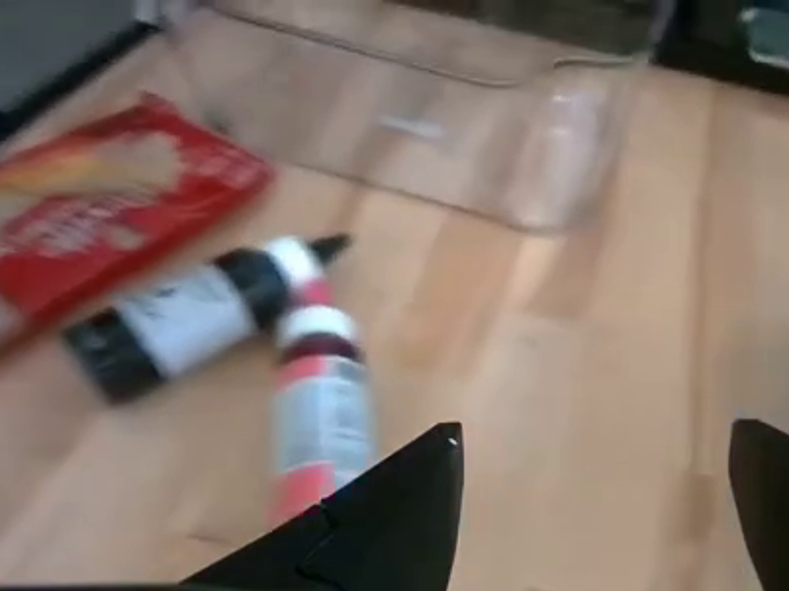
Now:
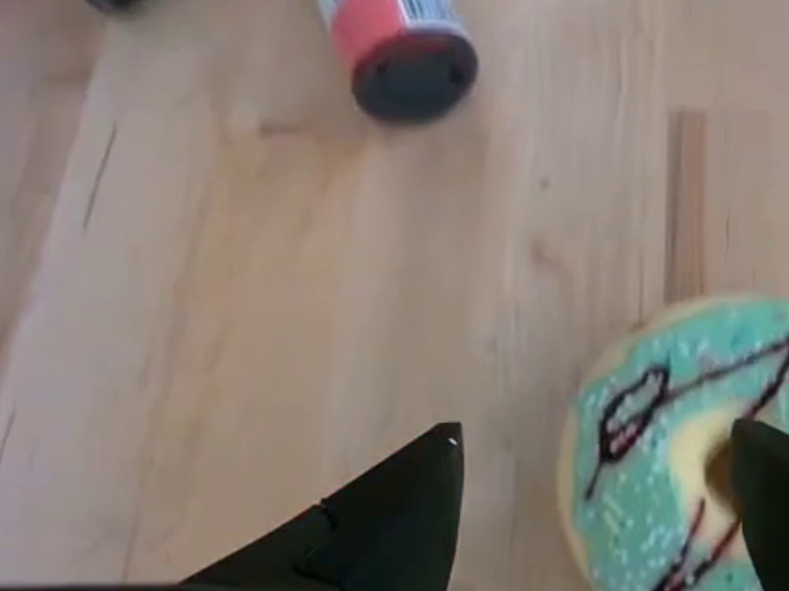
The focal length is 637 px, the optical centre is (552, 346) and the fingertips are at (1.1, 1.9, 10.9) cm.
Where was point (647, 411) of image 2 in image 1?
out of view
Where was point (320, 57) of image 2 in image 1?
[260, 489]
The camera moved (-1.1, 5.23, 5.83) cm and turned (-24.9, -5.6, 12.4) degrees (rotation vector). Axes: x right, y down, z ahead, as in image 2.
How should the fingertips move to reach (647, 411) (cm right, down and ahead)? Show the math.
Same point in image 1: out of view, so can't triangulate
Depth ≈ 13.4 cm
Right of the camera = (x - centre x) × depth / focal length = (647 - 552) × 13.4 / 637 = 2.0 cm
Down from the camera = (y - centre y) × depth / focal length = (411 - 346) × 13.4 / 637 = 1.4 cm
From the fingertips = (right, down, depth) - fingertips = (2.0, 1.4, 13.4) - (1.1, 1.9, 10.9) = (0.9, -0.5, 2.5) cm
Between the fingers? no
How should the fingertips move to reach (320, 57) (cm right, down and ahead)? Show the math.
Same point in image 1: (260, 489)
Lens distortion: small
Without the rotation = (260, 489) rotated by (24.9, 5.6, -12.4) degrees = (343, 260)
Shift in y = 260 - 57 = 203 px
Pixels from centre = 260 - 346 = -86 px
Depth = (focal length × move down - pixels from centre × move ahead) / shift = (637 × 5.23 - (-86) × 5.83) / 203 = (3331.51 - (-501.38)) / 203 = 3832.89 / 203 = 18.9 cm
Right of the camera ≈ -7.0 cm
Down from the camera ≈ -8.7 cm
From the fingertips = (right, down, depth) - fingertips = (-7.0, -8.7, 18.9) - (1.1, 1.9, 10.9) = (-8.1, -10.6, 8.0) cm
Between the fingers? no
